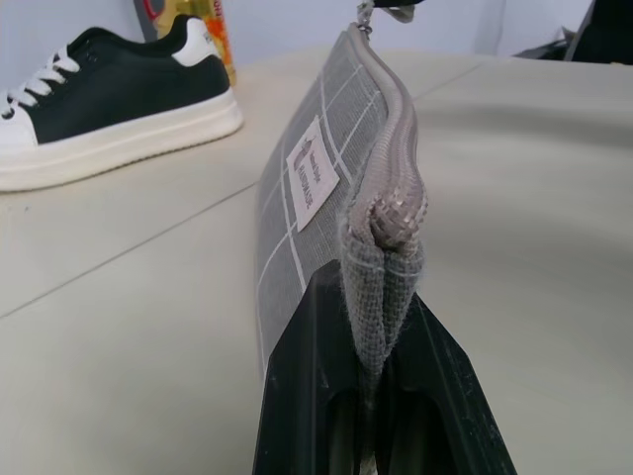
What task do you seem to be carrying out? I seem to be gripping a grey zippered pouch by its end to pick it up or move it.
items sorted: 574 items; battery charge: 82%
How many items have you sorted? 574 items
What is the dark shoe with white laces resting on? It is resting on a pale, light-coloured surface with thin seam lines.
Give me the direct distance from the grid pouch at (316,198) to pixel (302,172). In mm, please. ~22 millimetres.
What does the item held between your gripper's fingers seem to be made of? It seems to be made of woven fabric.
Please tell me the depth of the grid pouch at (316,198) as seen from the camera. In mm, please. ~133 millimetres.
